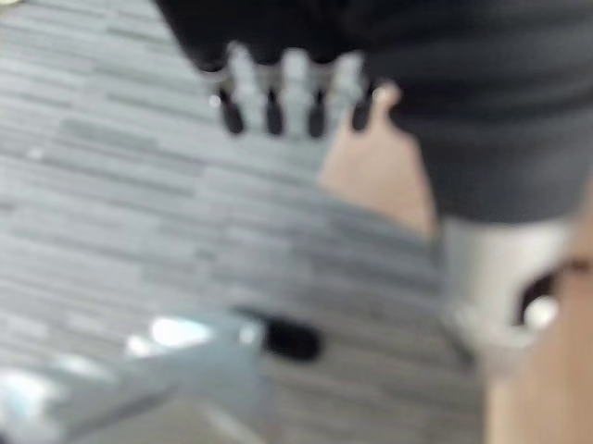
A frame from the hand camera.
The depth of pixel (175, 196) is 0.56 m.
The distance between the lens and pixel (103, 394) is 0.14 m.
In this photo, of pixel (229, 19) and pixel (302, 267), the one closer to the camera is pixel (229, 19).
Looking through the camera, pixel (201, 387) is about 0.21 m away.
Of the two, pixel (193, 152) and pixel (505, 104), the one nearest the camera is pixel (505, 104).
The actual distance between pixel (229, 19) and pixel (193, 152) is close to 0.56 m.
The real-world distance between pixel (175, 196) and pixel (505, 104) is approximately 0.57 m.
